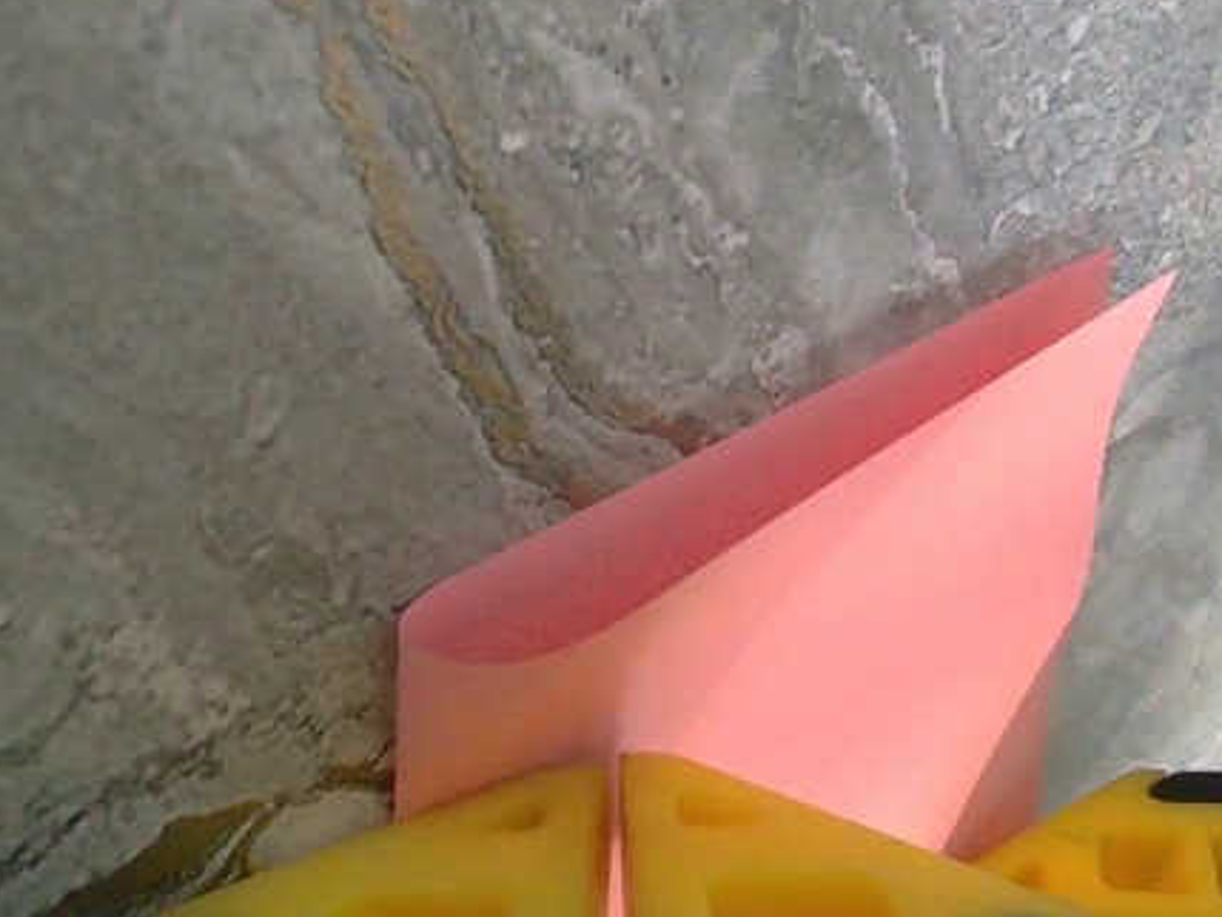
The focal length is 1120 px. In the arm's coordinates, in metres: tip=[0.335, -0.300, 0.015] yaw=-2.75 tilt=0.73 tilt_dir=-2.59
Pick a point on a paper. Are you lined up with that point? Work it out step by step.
Paper: pixel (827, 608)
Spot straight below the gripper: (595, 812)
Error right in the image ≈ 0.028 m
Error up in the image ≈ 0.009 m
Image right, in the arm's axes = (cos(yaw), sin(yaw)) = (cos(-2.75), sin(-2.75)) = (-0.924, -0.382)
Image up, in the arm's axes = (-sin(yaw), cos(yaw)) = (0.382, -0.924)
Move = error right * image right + error up * image up = 0.028 * (-0.924, -0.382) + 0.009 * (0.382, -0.924) = (-0.022, -0.019) m
Goal = tip + move = (0.335, -0.300) + (-0.022, -0.019) = (0.313, -0.319) m
Distance to move = sqrt((-0.022)^2 + (-0.019)^2) = 0.029 m
Lined up (within 0.02 m)? 0.029 >= 0.02, so no
